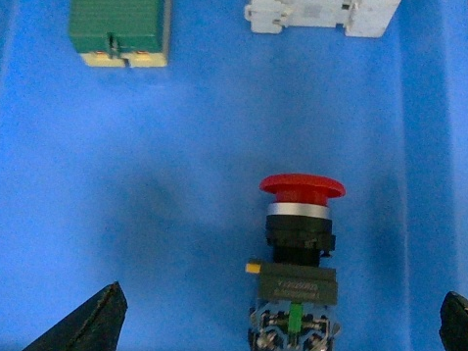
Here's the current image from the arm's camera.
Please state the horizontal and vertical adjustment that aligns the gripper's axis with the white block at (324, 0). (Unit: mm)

Right: 33 mm and up: 61 mm.

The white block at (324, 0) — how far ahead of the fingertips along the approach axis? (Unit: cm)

14.2 cm.

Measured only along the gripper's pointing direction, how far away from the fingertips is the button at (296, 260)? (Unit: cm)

4.8 cm.

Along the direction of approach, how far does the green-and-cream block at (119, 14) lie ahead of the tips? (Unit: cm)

12.8 cm.

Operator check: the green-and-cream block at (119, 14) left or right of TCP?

Left.

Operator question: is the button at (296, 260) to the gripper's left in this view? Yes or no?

No.

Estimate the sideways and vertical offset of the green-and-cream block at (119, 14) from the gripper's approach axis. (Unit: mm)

Left: 66 mm and up: 56 mm.

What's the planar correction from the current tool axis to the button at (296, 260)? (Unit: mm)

Right: 13 mm and down: 28 mm.

